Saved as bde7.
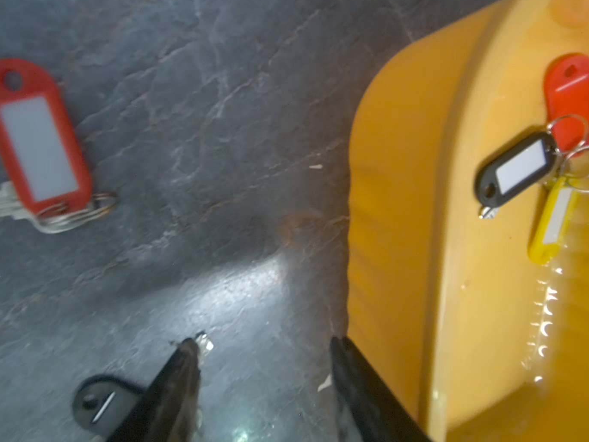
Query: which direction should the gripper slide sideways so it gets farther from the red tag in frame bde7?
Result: left
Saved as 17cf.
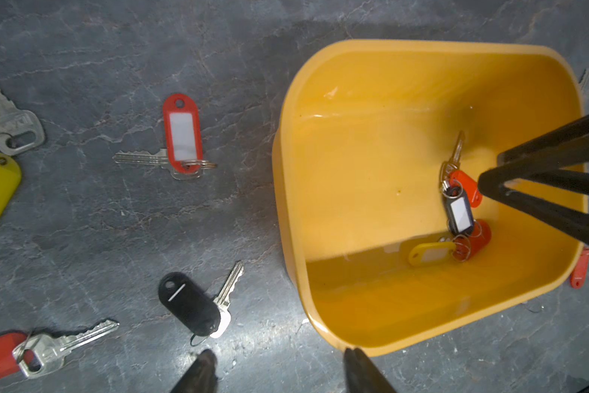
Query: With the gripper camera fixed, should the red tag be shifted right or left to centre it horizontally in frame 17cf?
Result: right
